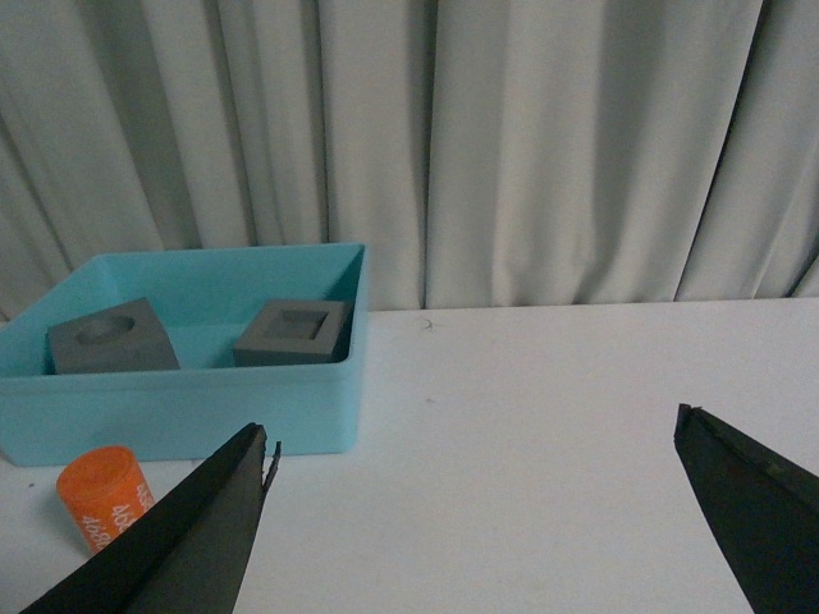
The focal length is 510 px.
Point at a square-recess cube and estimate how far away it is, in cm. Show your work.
Position in the image: (123, 338)
Edges: (49, 340), (167, 333)
Size in pixels = √((167 − 49)² + (340 − 333)²) = 118 px
Real size ≈ 10.8 cm
Distance = focal length × real size ÷ size in pixels = 510 × 10.8 ÷ 118 = 46.7 cm
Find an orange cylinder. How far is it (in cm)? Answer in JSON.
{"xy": [104, 491], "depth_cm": 31.9}
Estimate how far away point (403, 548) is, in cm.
36.8
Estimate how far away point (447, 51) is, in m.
0.47
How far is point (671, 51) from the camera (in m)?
0.47
